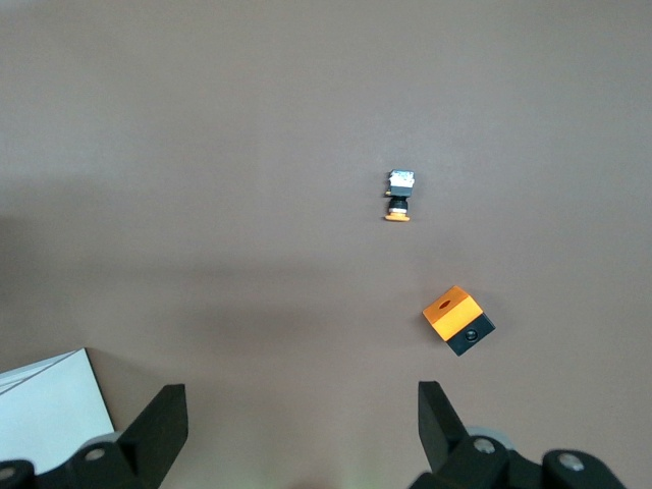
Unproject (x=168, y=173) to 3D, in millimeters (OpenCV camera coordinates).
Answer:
(-263, -119, 646)

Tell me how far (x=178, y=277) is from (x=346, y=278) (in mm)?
284

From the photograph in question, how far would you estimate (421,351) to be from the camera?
664mm

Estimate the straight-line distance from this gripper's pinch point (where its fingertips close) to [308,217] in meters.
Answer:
0.493

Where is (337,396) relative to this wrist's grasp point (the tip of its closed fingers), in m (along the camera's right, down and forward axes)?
(0.027, 0.201, 0.516)

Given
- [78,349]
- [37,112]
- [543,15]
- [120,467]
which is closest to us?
[120,467]

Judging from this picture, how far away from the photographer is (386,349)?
0.666 m

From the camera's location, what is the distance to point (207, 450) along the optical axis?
700mm

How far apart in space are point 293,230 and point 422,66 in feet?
1.073

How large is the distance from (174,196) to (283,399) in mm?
393

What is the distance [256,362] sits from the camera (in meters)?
0.677

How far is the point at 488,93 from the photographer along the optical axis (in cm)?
61.1

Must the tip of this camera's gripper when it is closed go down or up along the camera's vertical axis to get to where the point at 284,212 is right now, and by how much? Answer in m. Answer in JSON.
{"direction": "up", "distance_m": 0.115}

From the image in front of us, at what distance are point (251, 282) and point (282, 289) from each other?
2.14 inches

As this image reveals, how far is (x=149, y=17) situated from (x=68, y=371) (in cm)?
58.1

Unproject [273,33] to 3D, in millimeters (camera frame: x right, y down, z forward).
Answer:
(-86, -333, 613)

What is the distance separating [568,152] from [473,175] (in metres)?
0.153

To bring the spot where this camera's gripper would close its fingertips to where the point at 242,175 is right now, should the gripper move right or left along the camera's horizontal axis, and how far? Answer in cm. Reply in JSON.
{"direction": "left", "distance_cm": 12.8}

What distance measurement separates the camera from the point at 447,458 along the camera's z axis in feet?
0.356

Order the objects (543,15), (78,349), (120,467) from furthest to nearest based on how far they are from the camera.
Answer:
(78,349)
(543,15)
(120,467)

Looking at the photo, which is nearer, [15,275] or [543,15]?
[543,15]

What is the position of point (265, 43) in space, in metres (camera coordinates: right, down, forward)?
(-0.099, -0.319, 0.615)

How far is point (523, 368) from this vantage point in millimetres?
661

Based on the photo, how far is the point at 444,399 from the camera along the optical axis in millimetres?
134

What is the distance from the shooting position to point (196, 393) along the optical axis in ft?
2.257

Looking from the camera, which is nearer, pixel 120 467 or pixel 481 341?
pixel 120 467

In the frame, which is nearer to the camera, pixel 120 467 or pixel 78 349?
pixel 120 467
